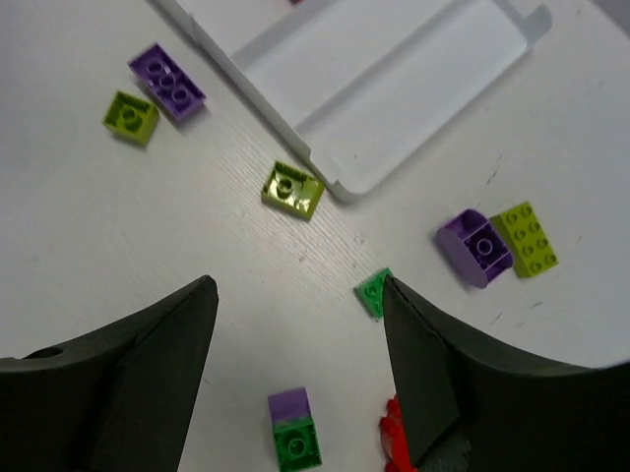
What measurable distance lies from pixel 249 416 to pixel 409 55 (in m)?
0.36

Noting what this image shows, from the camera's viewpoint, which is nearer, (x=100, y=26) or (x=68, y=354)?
(x=68, y=354)

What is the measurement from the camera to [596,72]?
0.40 m

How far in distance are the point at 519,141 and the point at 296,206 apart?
23.3cm

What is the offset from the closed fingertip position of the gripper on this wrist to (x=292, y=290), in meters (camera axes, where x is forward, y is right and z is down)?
(0.186, -0.013, 0.026)

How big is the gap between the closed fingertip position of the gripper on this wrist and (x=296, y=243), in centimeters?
19.2

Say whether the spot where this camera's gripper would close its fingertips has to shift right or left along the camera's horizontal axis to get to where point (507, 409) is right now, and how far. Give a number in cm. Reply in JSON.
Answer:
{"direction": "right", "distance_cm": 3.4}

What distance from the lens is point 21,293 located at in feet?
1.02

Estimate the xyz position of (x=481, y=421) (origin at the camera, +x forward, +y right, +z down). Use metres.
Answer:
(0.062, 0.027, 0.029)

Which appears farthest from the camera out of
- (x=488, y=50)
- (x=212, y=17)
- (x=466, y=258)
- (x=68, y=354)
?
(x=488, y=50)

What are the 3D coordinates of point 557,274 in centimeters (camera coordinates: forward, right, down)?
(36.6, 23.2, 3.2)

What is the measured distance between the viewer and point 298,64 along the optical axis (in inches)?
13.97

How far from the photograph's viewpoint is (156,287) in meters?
0.32

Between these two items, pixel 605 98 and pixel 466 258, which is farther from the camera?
pixel 605 98

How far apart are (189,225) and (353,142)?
16.5cm

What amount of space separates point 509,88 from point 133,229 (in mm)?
381

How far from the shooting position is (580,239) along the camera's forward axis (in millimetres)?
373

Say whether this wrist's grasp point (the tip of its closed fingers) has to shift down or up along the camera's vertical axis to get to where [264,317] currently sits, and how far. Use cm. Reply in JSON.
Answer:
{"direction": "down", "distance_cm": 4.8}

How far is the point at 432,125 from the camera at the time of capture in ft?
1.20

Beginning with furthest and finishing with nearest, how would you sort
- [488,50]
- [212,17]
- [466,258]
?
[488,50], [212,17], [466,258]

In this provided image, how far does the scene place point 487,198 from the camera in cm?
36.7

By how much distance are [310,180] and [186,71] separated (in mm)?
153

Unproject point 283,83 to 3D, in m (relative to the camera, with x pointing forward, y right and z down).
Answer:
(0.351, -0.030, -0.145)

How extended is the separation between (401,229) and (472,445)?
29.3cm

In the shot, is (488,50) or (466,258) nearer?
(466,258)

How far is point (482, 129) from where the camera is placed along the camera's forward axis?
0.37 m

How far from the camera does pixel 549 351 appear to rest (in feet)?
1.17
